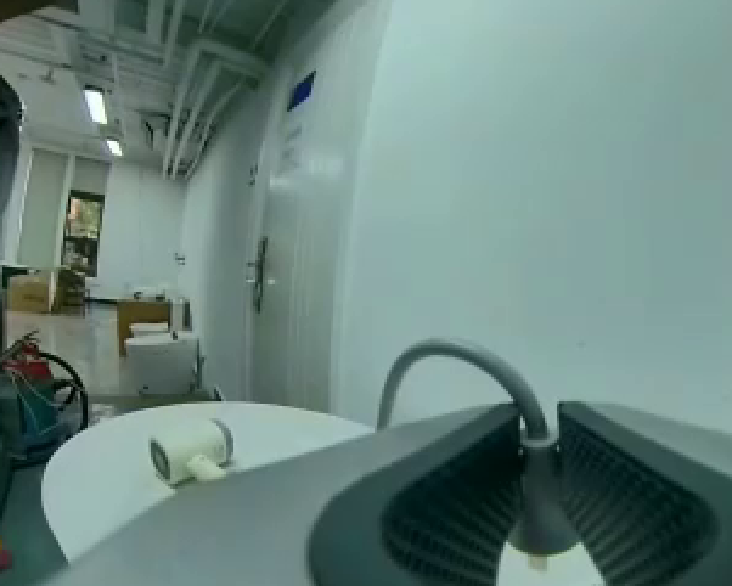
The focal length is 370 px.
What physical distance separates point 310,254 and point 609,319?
38.88 inches

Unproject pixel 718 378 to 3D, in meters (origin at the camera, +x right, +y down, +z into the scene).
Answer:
(0.359, 0.116, 0.277)

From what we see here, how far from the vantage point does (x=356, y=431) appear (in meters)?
0.765

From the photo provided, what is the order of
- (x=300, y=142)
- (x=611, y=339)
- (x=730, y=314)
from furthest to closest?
(x=300, y=142)
(x=611, y=339)
(x=730, y=314)

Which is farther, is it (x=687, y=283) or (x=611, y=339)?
(x=611, y=339)

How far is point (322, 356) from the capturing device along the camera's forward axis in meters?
1.149

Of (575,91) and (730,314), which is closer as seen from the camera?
(730,314)

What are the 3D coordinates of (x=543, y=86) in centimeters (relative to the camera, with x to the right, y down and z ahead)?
(25.5, -32.4, 46.8)

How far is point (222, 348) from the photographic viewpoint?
2.539 meters

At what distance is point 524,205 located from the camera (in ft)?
1.671

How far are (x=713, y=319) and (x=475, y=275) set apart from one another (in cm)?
37.8

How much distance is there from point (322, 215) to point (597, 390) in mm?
941

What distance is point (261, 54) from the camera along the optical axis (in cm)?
215.3

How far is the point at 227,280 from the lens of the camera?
7.790 feet

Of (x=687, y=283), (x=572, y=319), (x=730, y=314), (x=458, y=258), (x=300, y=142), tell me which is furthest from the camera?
(x=300, y=142)

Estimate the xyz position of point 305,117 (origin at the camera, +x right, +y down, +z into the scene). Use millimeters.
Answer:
(-272, -661, 1419)

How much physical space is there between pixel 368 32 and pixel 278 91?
903 mm

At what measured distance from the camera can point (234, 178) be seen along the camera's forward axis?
245.5 centimetres

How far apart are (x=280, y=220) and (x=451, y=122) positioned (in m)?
1.008

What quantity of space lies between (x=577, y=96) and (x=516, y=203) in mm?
192

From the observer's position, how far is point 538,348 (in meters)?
0.494

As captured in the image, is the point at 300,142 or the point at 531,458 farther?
the point at 300,142

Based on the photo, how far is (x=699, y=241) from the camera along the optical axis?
0.945 feet
